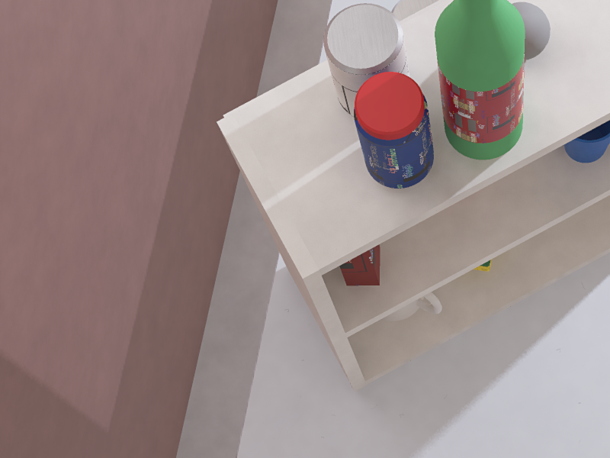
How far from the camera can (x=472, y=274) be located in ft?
5.67

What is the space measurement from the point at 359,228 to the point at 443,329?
0.45 m

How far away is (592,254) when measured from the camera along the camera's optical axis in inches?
67.47

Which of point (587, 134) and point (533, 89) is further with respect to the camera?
point (587, 134)

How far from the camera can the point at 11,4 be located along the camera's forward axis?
1475 mm

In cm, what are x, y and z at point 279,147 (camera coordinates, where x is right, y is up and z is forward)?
(-2.5, 8.1, 133.6)

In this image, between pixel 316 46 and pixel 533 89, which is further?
pixel 316 46

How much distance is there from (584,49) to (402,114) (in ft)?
0.81

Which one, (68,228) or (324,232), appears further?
(68,228)

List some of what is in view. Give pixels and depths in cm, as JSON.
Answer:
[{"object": "jar", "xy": [394, 130], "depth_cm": 118.5}]

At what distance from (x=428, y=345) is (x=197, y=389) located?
804 millimetres

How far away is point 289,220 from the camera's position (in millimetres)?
1308

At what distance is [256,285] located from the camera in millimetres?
2465

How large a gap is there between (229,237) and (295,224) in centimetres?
120.8

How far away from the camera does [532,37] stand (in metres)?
1.29

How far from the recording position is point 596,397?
5.474 feet

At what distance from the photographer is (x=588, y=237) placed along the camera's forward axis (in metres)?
1.72

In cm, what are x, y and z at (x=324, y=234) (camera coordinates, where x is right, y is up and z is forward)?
(1.9, -0.6, 129.8)
